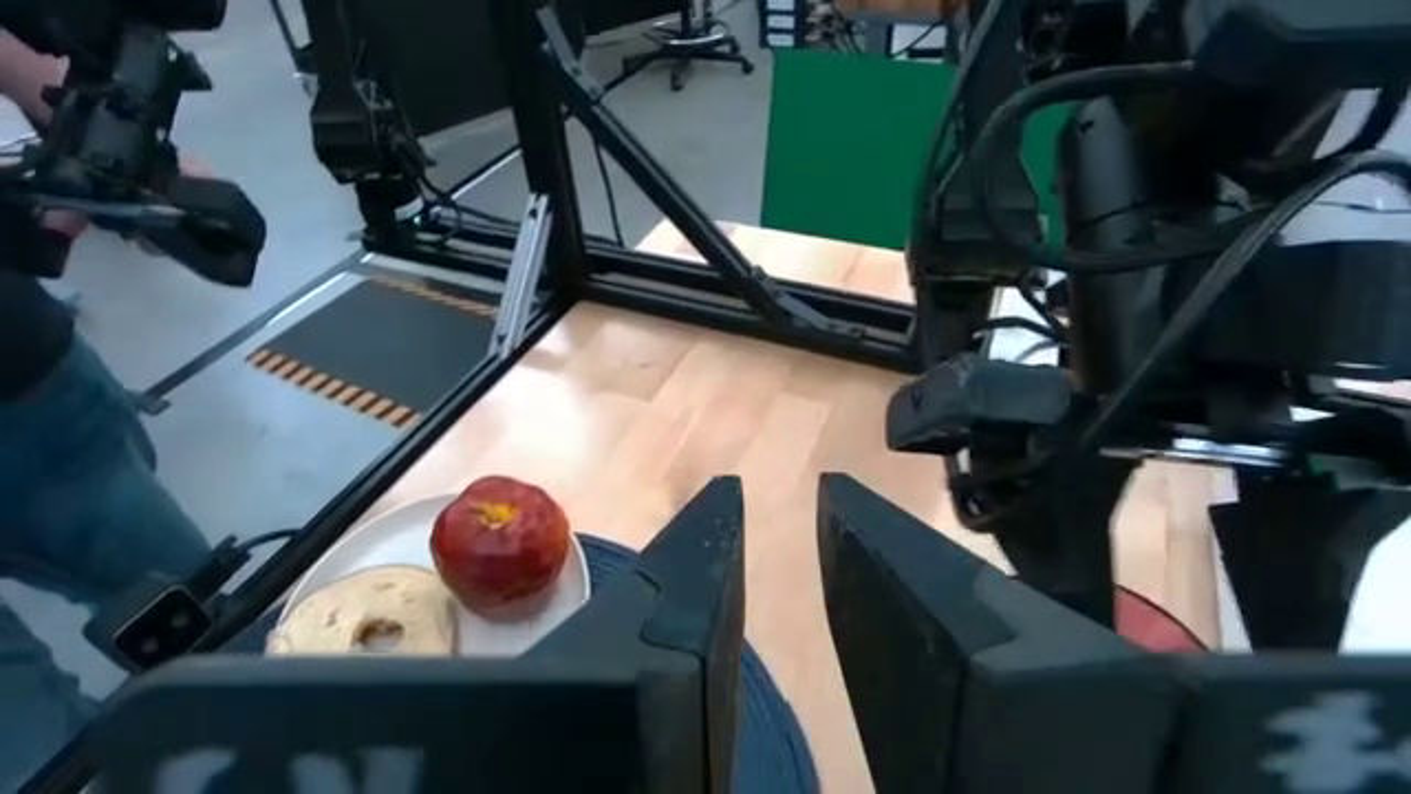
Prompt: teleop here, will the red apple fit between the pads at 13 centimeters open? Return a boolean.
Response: True

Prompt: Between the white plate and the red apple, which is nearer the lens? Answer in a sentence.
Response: Of the red apple and the white plate, the lower depth value goes to the red apple.

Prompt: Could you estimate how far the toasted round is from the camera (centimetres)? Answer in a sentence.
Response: The z-distance from the camera to the toasted round is 42.5 centimeters.

